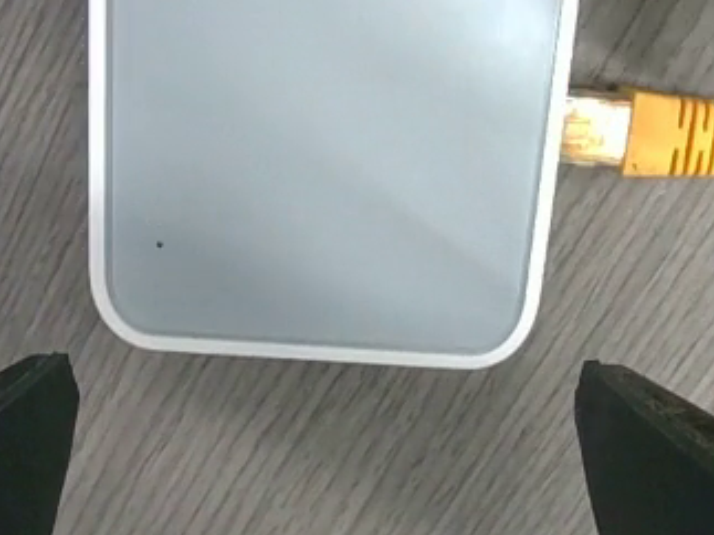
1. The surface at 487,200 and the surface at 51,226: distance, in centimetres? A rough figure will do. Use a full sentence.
The actual distance between the surface at 487,200 and the surface at 51,226 is close to 8 cm.
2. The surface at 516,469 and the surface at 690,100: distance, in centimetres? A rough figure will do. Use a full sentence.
The actual distance between the surface at 516,469 and the surface at 690,100 is close to 7 cm.
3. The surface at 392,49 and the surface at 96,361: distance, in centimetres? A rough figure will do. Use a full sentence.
The actual distance between the surface at 392,49 and the surface at 96,361 is close to 8 cm.
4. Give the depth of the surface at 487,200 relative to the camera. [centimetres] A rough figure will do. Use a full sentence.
Looking through the camera, the surface at 487,200 is about 14 cm away.
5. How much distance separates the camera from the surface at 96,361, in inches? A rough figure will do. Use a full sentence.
The surface at 96,361 has a depth from the camera of 7 in.
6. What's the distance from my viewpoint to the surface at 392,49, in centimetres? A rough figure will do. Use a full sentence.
From the viewpoint of this photo, the surface at 392,49 is 14 cm away.
